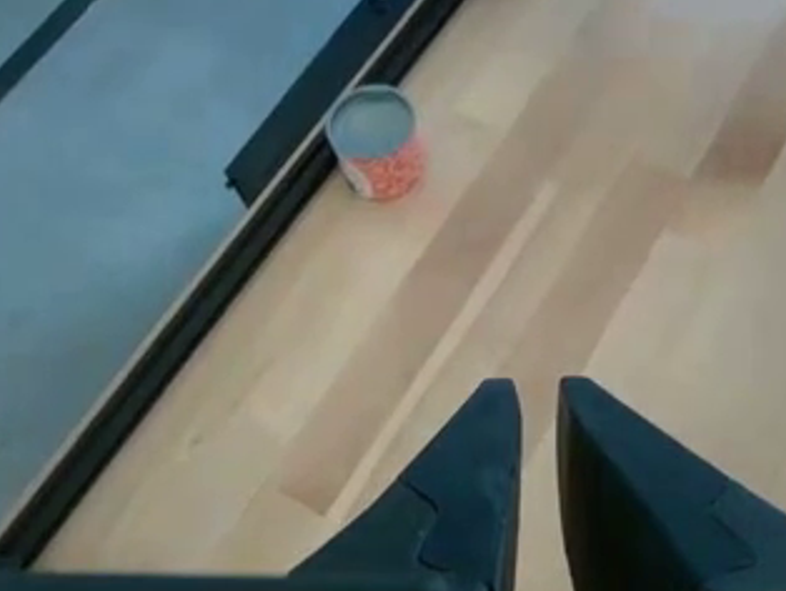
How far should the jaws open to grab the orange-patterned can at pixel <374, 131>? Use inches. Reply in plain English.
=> About 2.4 inches.
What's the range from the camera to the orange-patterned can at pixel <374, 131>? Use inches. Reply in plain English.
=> 22.8 inches.
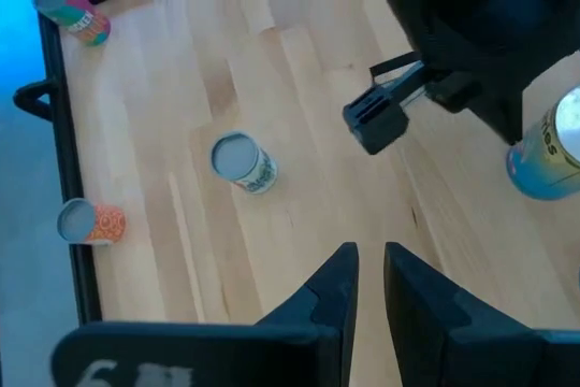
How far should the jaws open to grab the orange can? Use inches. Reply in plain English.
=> About 2.2 inches.
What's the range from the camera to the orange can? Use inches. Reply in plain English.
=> 19.1 inches.
